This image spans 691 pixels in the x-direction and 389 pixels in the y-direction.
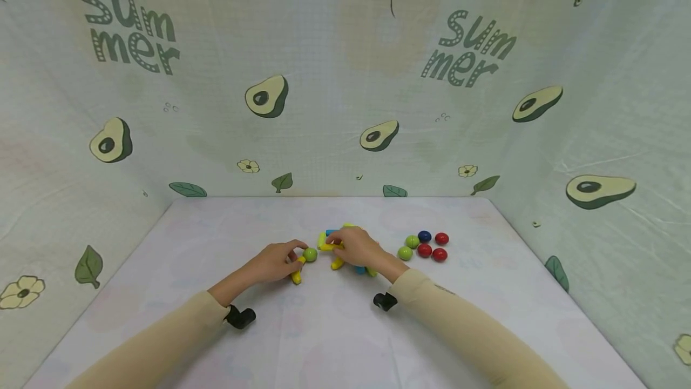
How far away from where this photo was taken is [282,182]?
2.389 feet

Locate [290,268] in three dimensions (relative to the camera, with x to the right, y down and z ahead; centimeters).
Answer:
(-11.2, 17.0, 51.1)

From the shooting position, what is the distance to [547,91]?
0.562 metres

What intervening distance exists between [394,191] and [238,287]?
1.739 feet

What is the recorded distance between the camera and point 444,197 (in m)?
0.808

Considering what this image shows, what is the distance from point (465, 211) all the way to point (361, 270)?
1.331 feet

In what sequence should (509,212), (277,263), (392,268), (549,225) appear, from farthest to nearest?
(509,212)
(549,225)
(277,263)
(392,268)

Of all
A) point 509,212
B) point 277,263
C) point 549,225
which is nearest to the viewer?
point 277,263

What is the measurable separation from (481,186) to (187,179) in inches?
35.08

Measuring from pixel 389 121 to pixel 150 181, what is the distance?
63.4cm

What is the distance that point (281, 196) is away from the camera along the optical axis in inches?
30.99

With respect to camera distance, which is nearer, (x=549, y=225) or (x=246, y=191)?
(x=549, y=225)

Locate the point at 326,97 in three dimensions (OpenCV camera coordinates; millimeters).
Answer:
(-39, -234, 535)

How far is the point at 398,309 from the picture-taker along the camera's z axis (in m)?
0.489

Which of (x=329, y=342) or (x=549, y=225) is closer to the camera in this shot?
(x=329, y=342)

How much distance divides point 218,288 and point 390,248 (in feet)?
1.297

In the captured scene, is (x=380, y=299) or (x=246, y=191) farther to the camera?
(x=246, y=191)

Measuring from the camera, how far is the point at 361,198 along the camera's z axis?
0.790 m

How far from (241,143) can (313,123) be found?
0.192m

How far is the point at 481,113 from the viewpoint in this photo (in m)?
0.591

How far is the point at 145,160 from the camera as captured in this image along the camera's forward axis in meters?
0.617

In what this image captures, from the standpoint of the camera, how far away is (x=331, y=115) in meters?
0.567

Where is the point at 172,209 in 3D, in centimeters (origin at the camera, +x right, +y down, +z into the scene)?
(-50.1, 4.8, 71.6)
